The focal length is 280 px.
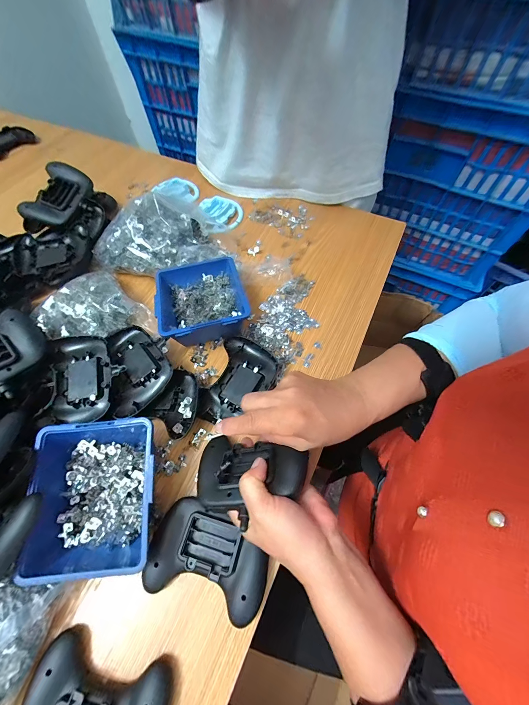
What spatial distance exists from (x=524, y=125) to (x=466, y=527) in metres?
0.793

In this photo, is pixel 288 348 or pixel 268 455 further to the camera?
pixel 288 348

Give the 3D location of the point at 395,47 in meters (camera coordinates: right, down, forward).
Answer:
(0.199, -0.465, 0.427)

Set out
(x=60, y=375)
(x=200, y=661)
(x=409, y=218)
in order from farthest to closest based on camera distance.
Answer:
(x=409, y=218) → (x=60, y=375) → (x=200, y=661)

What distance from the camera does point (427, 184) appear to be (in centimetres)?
73.3

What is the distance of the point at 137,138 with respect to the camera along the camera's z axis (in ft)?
4.200

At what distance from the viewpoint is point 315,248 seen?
0.522 metres

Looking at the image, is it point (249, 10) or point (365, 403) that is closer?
point (365, 403)

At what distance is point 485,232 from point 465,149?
0.766ft

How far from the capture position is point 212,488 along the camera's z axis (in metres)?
0.280

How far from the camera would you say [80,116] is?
1.215 meters

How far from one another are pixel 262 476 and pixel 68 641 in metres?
0.240

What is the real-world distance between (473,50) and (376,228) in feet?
1.201

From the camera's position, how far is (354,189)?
22.04 inches

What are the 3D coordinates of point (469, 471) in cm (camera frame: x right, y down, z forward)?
(15.0, 8.7, 20.5)

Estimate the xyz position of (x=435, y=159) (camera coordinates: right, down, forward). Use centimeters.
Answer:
(41.8, -47.3, 68.5)

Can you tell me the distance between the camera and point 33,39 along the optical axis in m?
1.000

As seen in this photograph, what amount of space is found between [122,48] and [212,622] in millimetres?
1316

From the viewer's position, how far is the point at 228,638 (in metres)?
0.263

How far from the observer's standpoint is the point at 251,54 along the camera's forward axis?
1.343ft

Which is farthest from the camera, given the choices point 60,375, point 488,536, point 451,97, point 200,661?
point 451,97

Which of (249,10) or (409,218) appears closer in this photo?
(249,10)

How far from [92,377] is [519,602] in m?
0.413
